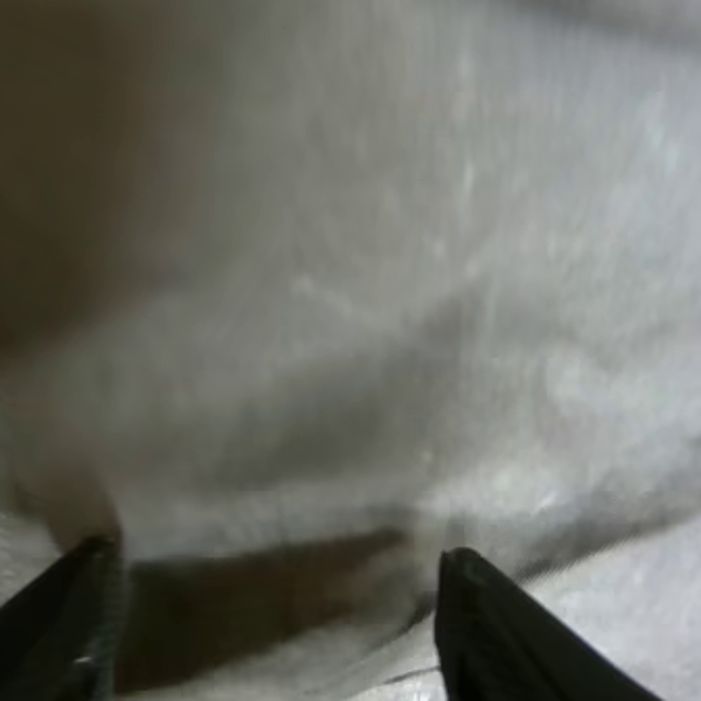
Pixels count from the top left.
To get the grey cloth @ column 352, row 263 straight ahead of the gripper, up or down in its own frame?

Up

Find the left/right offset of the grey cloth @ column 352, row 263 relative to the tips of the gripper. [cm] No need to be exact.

Right: 1cm

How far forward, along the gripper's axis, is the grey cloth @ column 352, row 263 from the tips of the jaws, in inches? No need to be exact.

1in

